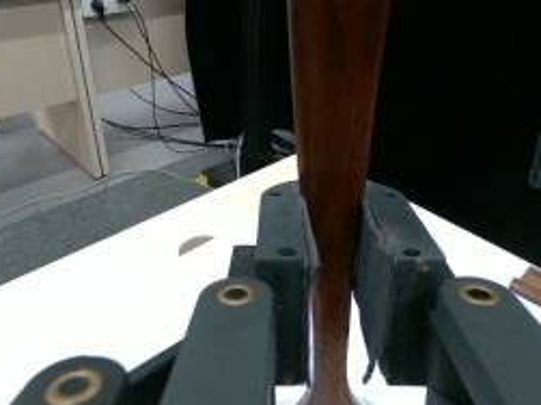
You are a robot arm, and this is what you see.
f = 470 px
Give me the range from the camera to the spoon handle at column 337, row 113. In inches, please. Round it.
About 3 inches.
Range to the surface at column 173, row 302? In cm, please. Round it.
That's 42 centimetres.
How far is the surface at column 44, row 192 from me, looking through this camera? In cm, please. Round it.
It's roughly 173 centimetres from the lens.
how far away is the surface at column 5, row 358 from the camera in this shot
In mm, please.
It's roughly 368 millimetres from the lens.
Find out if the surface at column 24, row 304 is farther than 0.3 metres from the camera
Yes
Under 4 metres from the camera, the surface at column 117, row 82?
Yes
